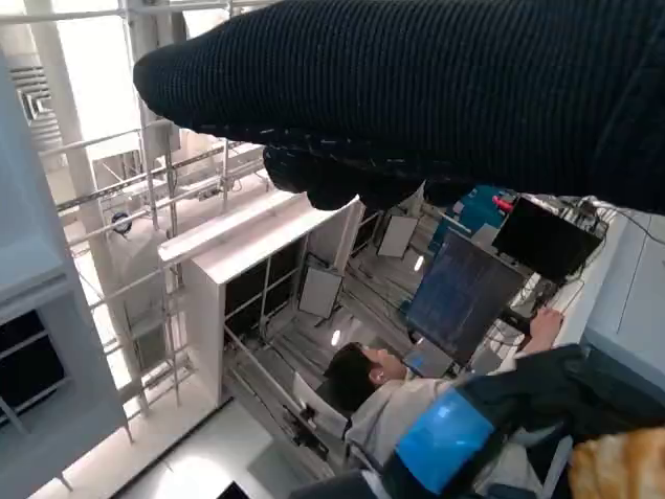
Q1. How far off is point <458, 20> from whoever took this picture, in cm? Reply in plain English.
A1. About 6.3 centimetres from the camera.

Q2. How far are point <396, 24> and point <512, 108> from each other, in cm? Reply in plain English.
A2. Around 2.3 centimetres.

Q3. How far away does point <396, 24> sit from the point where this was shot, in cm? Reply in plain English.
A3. Close to 6.7 centimetres.

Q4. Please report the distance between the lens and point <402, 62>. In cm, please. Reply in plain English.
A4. Close to 6.6 centimetres.

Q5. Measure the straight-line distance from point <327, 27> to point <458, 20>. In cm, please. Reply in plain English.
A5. About 2.1 centimetres, straight-line.

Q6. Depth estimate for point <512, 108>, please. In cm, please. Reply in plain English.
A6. Roughly 6.1 centimetres.

